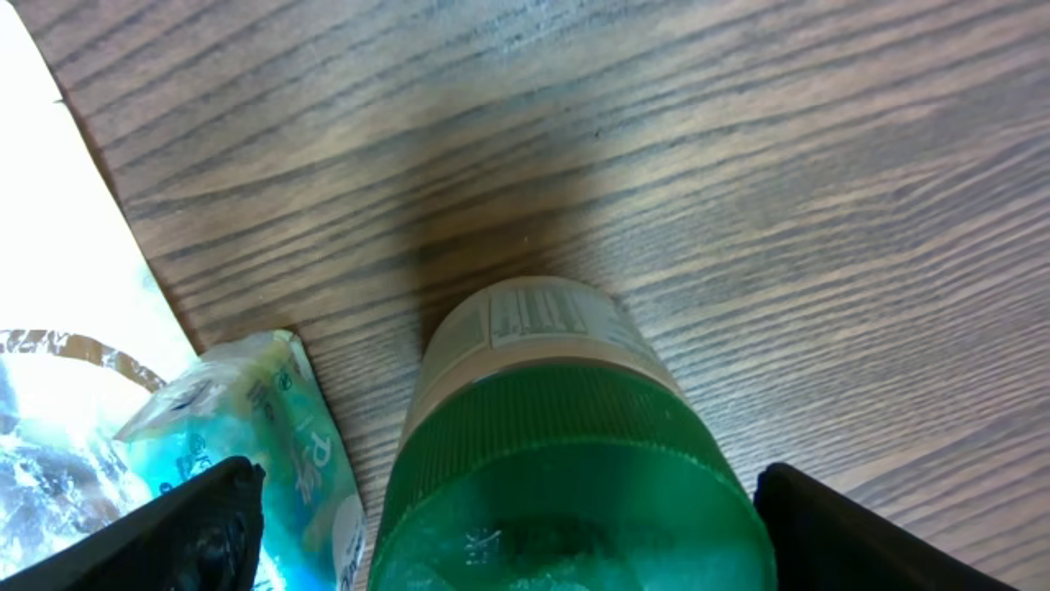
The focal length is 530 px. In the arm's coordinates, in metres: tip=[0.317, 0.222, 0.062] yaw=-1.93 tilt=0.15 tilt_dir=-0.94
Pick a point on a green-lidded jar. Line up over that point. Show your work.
Green-lidded jar: pixel (563, 490)
Going straight down, the gripper lands at: (502, 341)
Offset right in the image ≈ 0.004 m
Offset up in the image ≈ 0.017 m (measured in the arm's xy plane; from this camera angle, the point appears below the landing spot)
Image right, in the arm's axes = (cos(yaw), sin(yaw)) = (cos(-1.93), sin(-1.93)) = (-0.352, -0.936)
Image up, in the arm's axes = (-sin(yaw), cos(yaw)) = (0.936, -0.352)
Move = offset right × image right + offset up × image up = 0.004 × (-0.352, -0.936) + 0.017 × (0.936, -0.352) = (0.015, -0.010) m
Goal = tip + move = (0.317, 0.222) + (0.015, -0.010) = (0.332, 0.212) m
Length of the move = √(0.015² + (-0.010)²) = 0.018 m
Lined up before the move (within 0.02 m)? 0.018 < 0.02, so yes
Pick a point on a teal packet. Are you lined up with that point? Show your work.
Teal packet: pixel (241, 407)
Going straight down, the gripper lands at: (502, 341)
Offset right in the image ≈ -0.059 m
Offset up in the image ≈ 0.003 m
Image right, in the arm's axes = (cos(yaw), sin(yaw)) = (cos(-1.93), sin(-1.93)) = (-0.352, -0.936)
Image up, in the arm's axes = (-sin(yaw), cos(yaw)) = (0.936, -0.352)
Move = offset right × image right + offset up × image up = -0.059 × (-0.352, -0.936) + 0.003 × (0.936, -0.352) = (0.024, 0.054) m
Goal = tip + move = (0.317, 0.222) + (0.024, 0.054) = (0.341, 0.276) m
Length of the move = √(0.024² + 0.054²) = 0.059 m
Lined up (within 0.02 m)? 0.059 ≥ 0.02, so no
